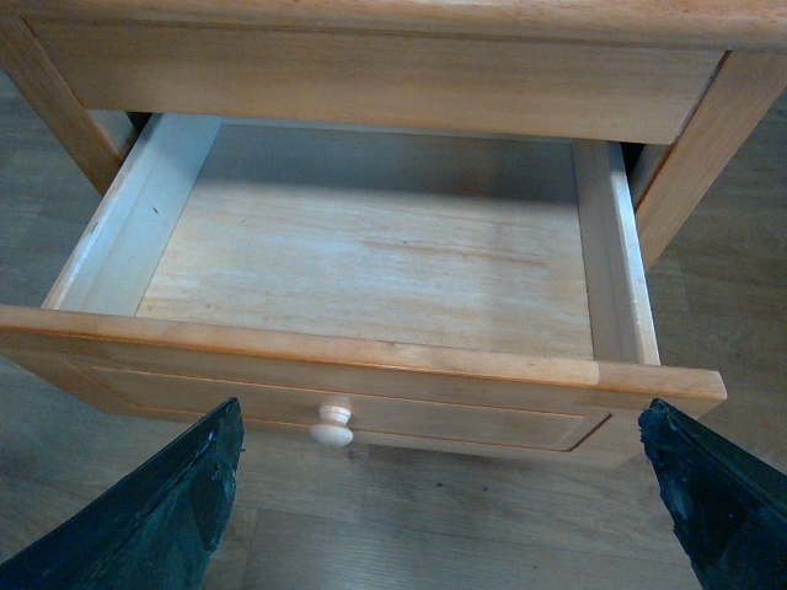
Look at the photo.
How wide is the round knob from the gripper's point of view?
approximately 1.9 centimeters
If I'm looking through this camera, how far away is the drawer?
approximately 21.6 centimeters
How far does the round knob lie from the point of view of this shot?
approximately 26.5 centimeters
